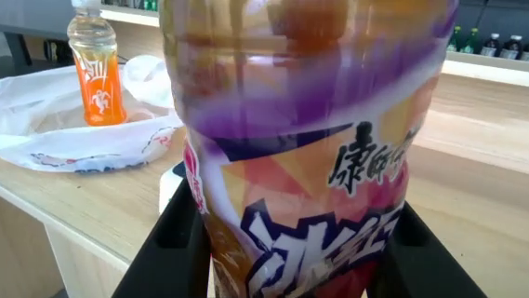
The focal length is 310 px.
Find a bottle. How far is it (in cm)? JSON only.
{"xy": [91, 33], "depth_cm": 46.3}
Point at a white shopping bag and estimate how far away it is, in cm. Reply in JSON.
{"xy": [23, 121], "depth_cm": 51.5}
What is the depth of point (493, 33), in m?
1.690
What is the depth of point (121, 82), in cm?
53.4
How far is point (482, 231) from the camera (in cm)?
39.5
